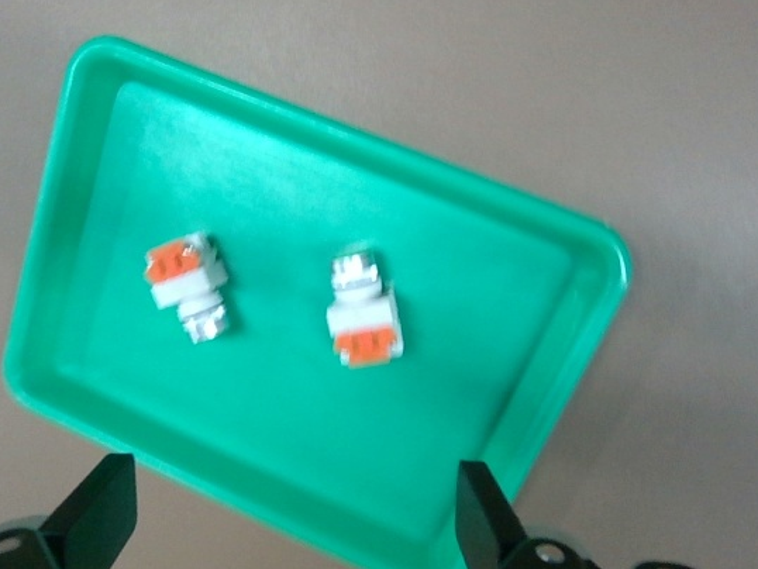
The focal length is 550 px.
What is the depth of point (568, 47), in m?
0.287
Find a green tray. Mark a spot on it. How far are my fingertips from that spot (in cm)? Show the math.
Where the fingertips would meet: at (297, 491), depth ~ 16.4 cm
Green tray: at (341, 455), depth ~ 36.2 cm
Forward = object depth - fingertip depth = 36.2 - 16.4 = 19.8 cm
Right of the fingertips ~ 1.7 cm
Down from the fingertips ~ 5.1 cm
Total distance = sqrt(forward**2 + right**2 + down**2) = sqrt(19.8**2 + 1.7**2 + 5.1**2) = 20.5 cm
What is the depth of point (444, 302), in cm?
32.8
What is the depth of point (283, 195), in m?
0.333
